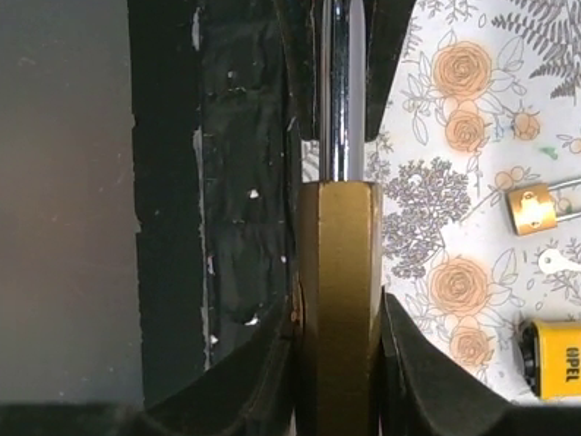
sensor-to-spot at pixel (321, 271) distance: 0.097 m.
the spot at pixel (572, 325) camera distance: 0.345 m.
nearest to cam (the spot at pixel (382, 348)|the spot at pixel (192, 49)): The spot at pixel (382, 348).
camera depth of the spot at pixel (341, 208): 0.097 m.
the spot at pixel (198, 199) depth estimate: 0.436 m.
depth reading for the spot at pixel (275, 245): 0.422 m.
range the spot at pixel (382, 348) to the spot at pixel (321, 271): 0.019 m.
